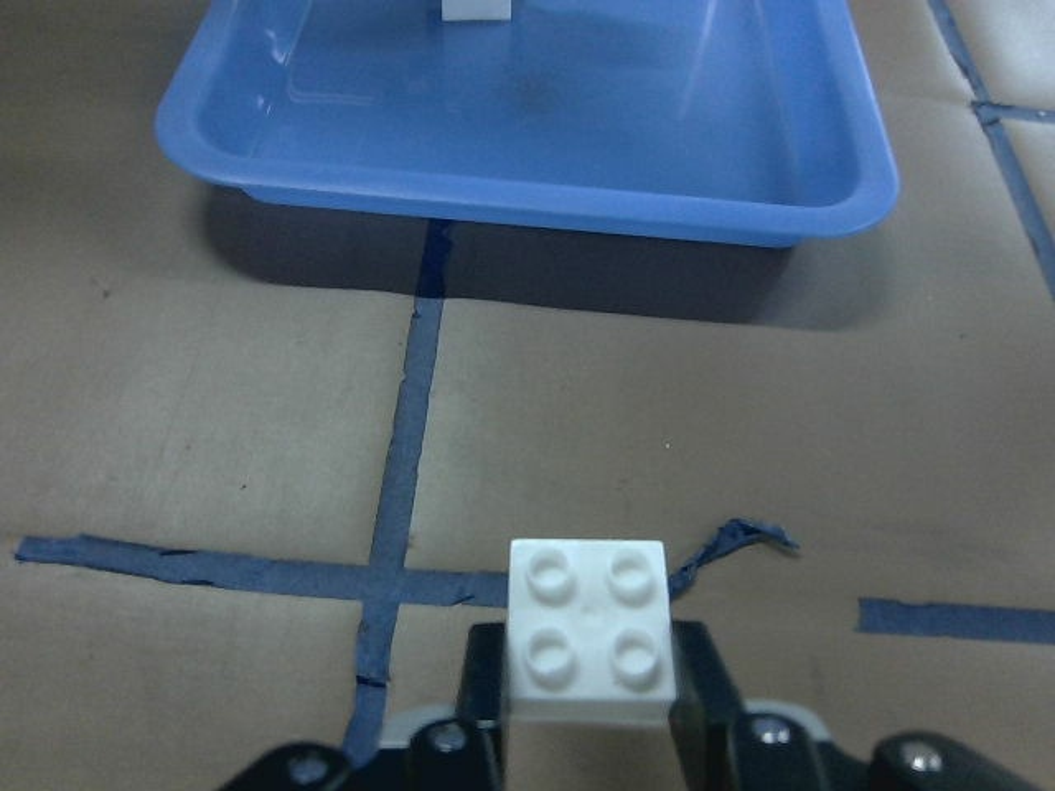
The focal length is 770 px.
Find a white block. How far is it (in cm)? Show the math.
Location: (587, 630)
Opposite edges: (590, 541), (590, 720)
Span in the image = 720 - 541 = 179 px
Real span ~ 3.4 cm
Distance = focal length * real span / span in the image = 770 * 3.4 / 179 = 14.6 cm
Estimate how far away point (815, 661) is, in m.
0.212
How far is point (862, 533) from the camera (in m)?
0.234
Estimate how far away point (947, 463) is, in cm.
24.9
